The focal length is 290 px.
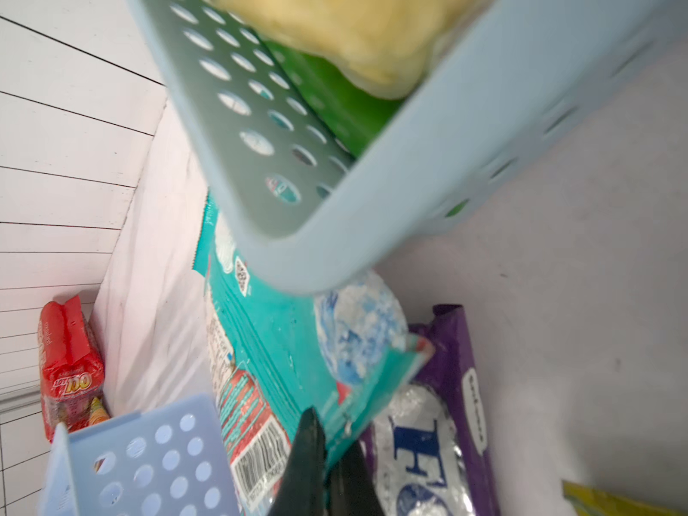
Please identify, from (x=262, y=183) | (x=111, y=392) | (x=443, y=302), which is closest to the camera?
(x=262, y=183)

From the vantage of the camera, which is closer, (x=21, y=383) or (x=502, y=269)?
(x=502, y=269)

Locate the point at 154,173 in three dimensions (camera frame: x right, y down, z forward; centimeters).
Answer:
(-18.5, -7.7, 26.9)

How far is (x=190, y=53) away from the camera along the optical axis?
0.232 feet

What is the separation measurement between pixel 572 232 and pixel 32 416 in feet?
3.17

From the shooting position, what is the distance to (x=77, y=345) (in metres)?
0.37

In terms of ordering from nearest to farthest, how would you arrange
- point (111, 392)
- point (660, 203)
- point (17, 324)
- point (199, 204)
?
point (660, 203), point (199, 204), point (111, 392), point (17, 324)

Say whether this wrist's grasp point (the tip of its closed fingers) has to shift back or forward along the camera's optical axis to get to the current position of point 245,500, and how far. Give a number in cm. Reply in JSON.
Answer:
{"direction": "forward", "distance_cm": 2.6}

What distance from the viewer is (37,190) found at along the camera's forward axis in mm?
293

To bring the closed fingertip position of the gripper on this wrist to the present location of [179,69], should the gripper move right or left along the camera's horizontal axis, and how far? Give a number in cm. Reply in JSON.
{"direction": "left", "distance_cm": 3.2}

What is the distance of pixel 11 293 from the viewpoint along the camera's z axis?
0.38 m

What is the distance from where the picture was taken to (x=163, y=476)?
0.15 meters

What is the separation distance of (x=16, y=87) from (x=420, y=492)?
1.254 ft

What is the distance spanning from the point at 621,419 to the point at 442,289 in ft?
0.19

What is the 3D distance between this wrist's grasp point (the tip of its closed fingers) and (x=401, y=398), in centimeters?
2.7

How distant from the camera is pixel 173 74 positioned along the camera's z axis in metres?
0.06

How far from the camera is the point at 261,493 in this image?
0.11 m

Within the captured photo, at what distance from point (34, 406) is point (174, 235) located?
0.73 meters

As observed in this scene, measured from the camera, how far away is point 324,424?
80 millimetres

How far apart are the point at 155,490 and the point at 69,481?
0.04 meters

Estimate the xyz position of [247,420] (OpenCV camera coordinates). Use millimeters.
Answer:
(-40, 62, 115)

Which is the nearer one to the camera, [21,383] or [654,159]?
[654,159]

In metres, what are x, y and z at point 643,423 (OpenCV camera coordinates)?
(0.081, 0.042, 0.084)

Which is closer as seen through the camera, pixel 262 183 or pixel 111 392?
pixel 262 183

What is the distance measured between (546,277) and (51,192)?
1.480 ft

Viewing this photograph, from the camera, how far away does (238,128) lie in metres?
0.06

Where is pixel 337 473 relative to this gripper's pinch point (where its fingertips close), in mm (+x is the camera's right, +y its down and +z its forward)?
(4, -3, -26)
